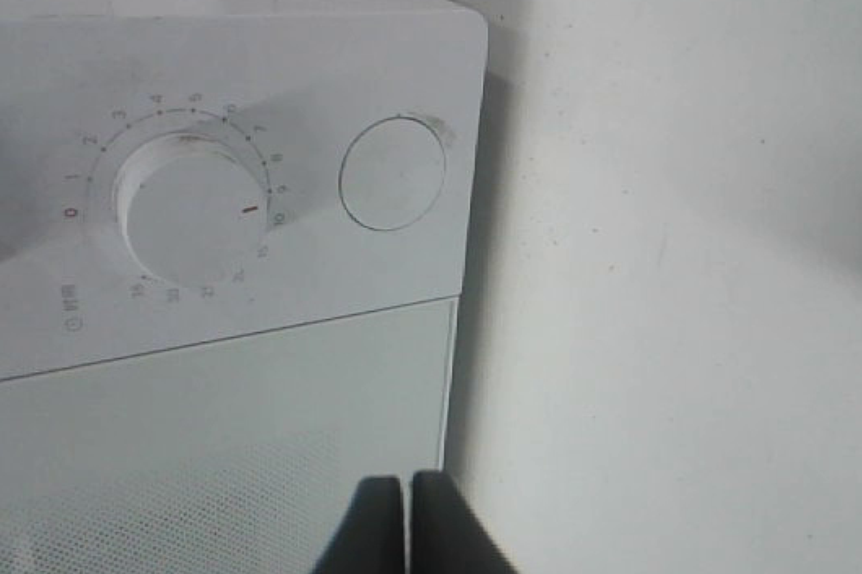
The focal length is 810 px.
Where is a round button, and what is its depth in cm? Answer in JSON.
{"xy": [394, 174], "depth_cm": 24.4}
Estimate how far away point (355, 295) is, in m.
0.260
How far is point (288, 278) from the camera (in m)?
0.246
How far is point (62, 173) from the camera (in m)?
0.204
